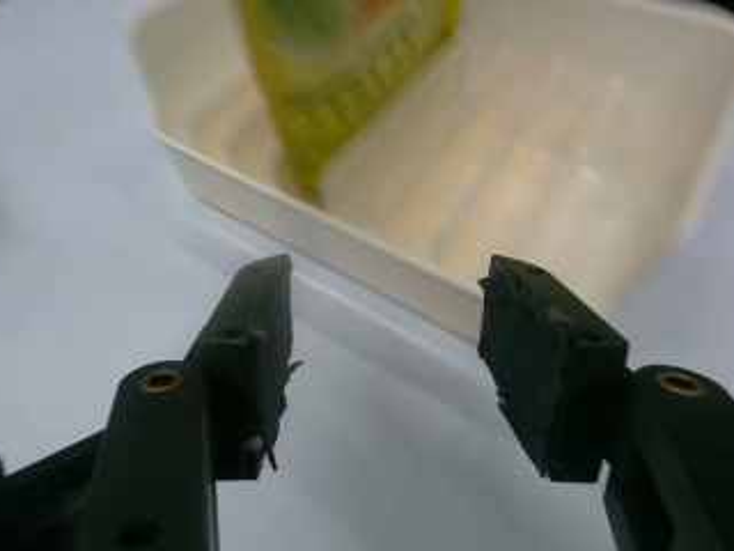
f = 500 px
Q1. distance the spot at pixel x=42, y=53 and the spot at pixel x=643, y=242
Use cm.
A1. 43.2cm

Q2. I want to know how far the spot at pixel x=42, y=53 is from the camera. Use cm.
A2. 36.7cm

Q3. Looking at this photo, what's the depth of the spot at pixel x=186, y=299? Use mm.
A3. 236mm

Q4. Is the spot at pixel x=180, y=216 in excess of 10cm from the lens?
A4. yes

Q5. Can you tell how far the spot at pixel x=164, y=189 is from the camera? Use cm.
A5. 28.0cm

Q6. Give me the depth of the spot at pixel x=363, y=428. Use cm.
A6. 20.0cm

